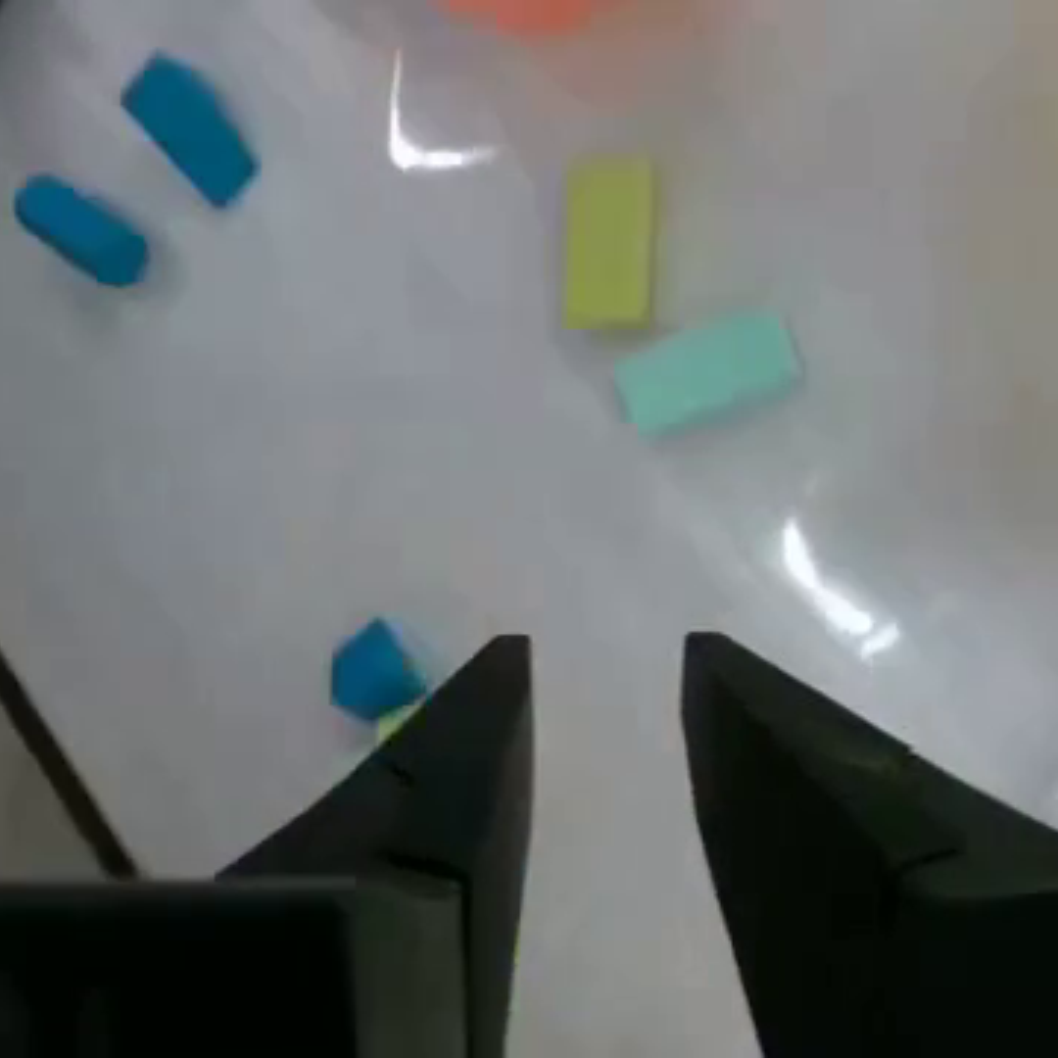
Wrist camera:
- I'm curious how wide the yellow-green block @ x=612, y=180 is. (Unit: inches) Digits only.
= 1.3
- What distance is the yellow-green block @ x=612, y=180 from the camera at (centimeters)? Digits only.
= 34.2
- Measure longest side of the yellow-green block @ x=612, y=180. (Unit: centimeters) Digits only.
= 6.1
